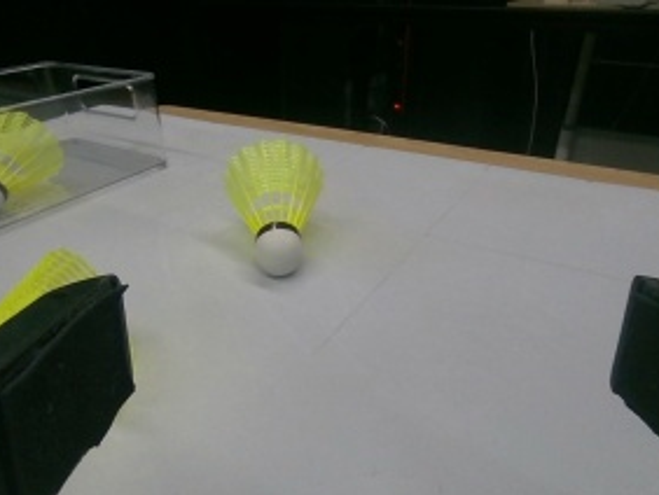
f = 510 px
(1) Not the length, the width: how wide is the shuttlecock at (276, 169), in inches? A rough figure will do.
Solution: 2
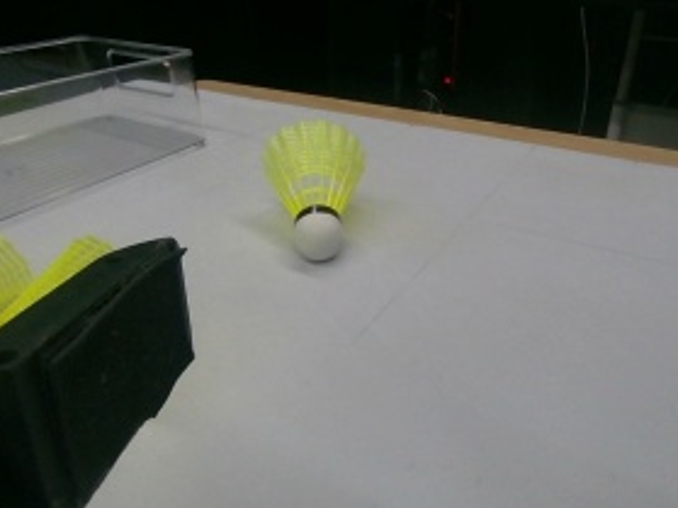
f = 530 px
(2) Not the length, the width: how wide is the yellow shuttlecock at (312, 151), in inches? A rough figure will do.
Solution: 2
